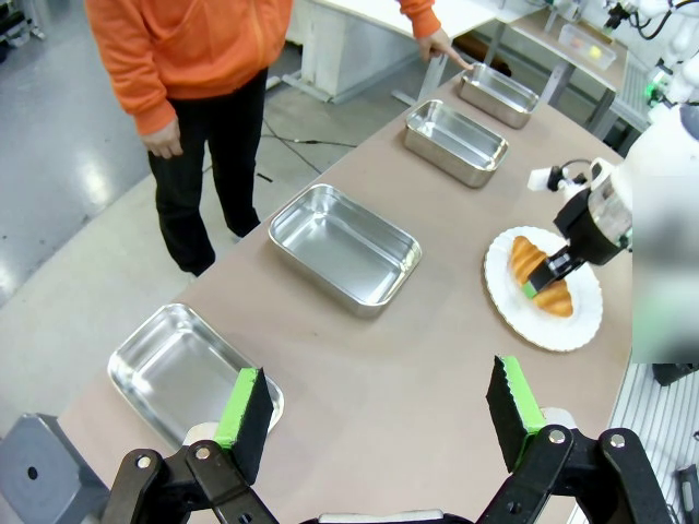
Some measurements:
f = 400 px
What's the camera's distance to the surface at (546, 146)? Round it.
80 cm.
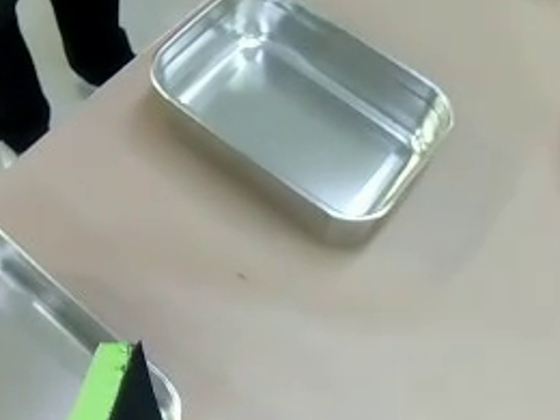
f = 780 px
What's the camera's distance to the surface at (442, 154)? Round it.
56 cm.
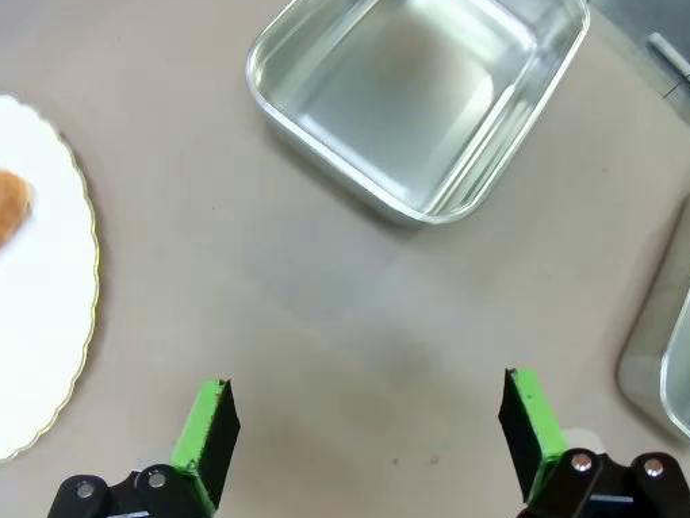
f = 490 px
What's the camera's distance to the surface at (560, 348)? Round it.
27 cm.
